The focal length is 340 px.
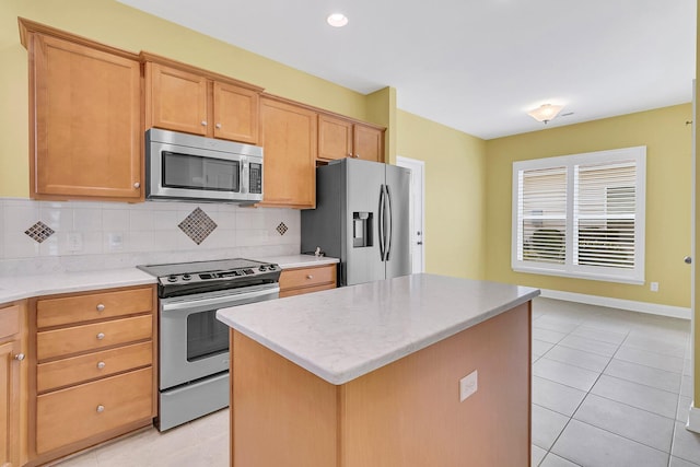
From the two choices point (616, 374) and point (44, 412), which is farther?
point (616, 374)

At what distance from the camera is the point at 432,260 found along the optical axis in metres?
5.24

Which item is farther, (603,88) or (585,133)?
(585,133)

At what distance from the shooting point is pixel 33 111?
1936 mm

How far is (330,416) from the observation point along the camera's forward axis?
87 centimetres

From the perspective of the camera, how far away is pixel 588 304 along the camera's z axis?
520cm

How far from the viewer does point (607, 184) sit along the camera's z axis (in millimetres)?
5020

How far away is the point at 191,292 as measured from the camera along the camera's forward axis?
7.15 feet

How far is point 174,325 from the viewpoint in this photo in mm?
2125

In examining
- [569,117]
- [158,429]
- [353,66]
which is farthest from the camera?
[569,117]

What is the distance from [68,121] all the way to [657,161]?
636cm

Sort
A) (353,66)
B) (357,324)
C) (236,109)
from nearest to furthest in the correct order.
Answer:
(357,324), (236,109), (353,66)

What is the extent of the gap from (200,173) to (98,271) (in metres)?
0.95

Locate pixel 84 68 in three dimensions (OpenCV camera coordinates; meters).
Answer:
(-1.63, -1.01, 2.10)

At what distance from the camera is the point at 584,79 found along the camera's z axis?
3.72 metres

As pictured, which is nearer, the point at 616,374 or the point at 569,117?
the point at 616,374

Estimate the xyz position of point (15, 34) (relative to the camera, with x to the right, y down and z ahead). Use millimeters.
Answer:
(-2060, -1227, 2111)

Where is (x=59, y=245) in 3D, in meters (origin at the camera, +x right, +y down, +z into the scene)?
(-1.92, 0.08, 2.27)

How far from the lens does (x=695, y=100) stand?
7.14ft

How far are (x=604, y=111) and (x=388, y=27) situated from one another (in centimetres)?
372

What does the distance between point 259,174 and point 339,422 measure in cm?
231

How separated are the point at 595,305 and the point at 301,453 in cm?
567

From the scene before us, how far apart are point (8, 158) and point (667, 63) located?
5.51 m
